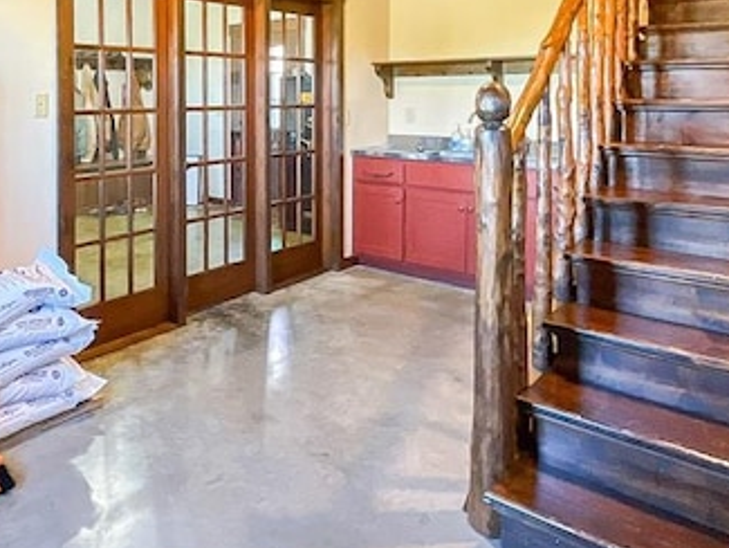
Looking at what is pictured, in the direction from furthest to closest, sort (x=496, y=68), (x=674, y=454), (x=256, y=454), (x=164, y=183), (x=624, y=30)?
(x=496, y=68), (x=164, y=183), (x=624, y=30), (x=256, y=454), (x=674, y=454)

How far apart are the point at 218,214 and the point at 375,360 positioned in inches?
57.9

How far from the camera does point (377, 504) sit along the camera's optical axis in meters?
2.53

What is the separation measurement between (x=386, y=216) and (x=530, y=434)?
3.33m

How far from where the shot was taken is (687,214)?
9.06 feet

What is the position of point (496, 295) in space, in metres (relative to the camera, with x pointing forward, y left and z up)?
(2.29, -0.36, -0.06)

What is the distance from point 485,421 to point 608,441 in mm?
317

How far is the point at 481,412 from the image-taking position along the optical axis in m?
2.33

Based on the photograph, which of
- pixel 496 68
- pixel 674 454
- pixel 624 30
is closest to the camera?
pixel 674 454

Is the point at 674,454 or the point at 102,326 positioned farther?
the point at 102,326

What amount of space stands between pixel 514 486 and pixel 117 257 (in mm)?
2484

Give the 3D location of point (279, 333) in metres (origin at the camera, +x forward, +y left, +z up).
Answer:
(4.24, 0.49, -0.33)

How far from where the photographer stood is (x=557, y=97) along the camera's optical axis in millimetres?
2726

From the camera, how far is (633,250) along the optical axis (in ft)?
9.18

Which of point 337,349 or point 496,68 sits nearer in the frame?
point 337,349

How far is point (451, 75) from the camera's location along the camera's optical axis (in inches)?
227

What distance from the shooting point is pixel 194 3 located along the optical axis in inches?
168

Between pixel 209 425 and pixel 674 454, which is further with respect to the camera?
pixel 209 425

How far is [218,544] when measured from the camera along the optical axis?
2250mm

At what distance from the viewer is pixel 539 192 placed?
106 inches

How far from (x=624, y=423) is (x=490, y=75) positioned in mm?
3811

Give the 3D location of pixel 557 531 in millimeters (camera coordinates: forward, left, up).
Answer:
(2120, -473, -650)

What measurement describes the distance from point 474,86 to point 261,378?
124 inches
